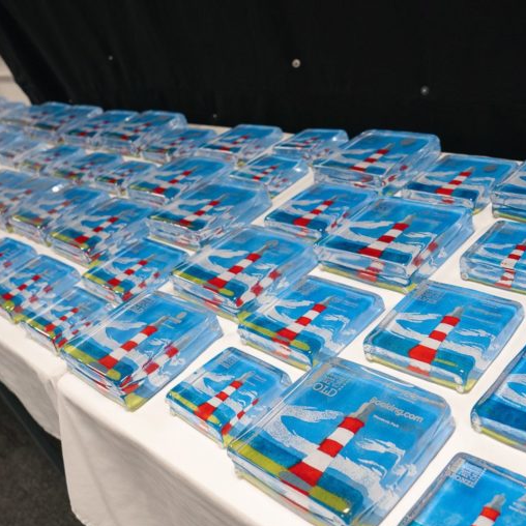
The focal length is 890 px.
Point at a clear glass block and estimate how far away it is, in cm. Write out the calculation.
Pixel: (344, 445)
Edges: (240, 474), (449, 414)
Size in the image = sqrt((449 - 240)**2 + (474 - 414)**2) = 217 px
Actual size ~ 18.0 cm
Depth = focal length * actual size / size in the image = 890 * 18.0 / 217 = 73.8 cm
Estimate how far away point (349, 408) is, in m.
0.763
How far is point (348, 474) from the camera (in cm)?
70.7
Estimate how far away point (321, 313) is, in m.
0.885
